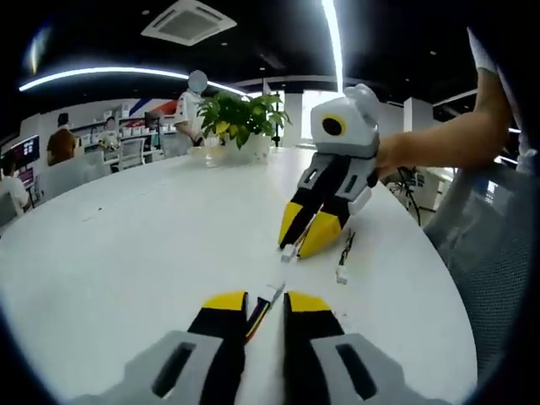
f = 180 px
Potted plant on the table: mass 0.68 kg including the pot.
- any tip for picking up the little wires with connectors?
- Grip the connector housing gently, don't yank the wires.
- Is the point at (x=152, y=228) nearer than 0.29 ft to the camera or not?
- no
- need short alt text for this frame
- Yellow-tipped grippers handling small wired connectors on a white table.
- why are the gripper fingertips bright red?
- They're yellow, not red.
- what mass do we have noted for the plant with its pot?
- It's noted as 0.68 kg.
